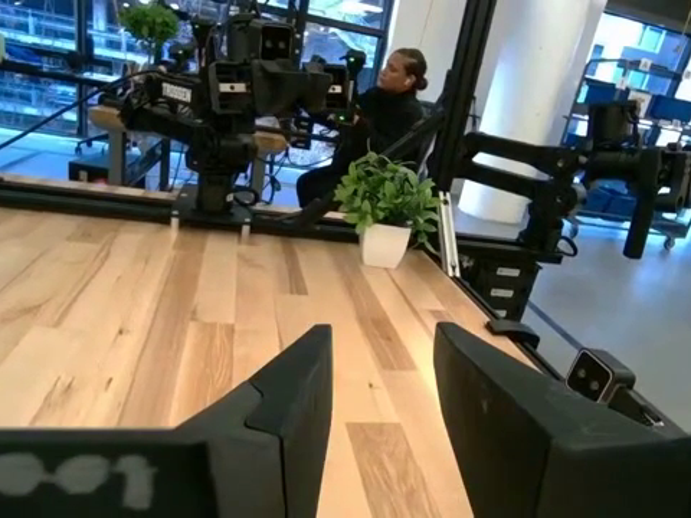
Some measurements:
What's the depth of the surface at (x=12, y=413) in this frame?
About 31 cm
For the surface at (x=570, y=305) and the surface at (x=508, y=108), whose distance to the camera is larger?
The surface at (x=508, y=108)
Distance from the surface at (x=611, y=216) to the surface at (x=508, y=108)?
About 146 cm
Please report the distance between the lens and the surface at (x=611, y=216).
About 415 cm
How far are the surface at (x=490, y=497) and the surface at (x=570, y=305) from each other?
About 320 cm
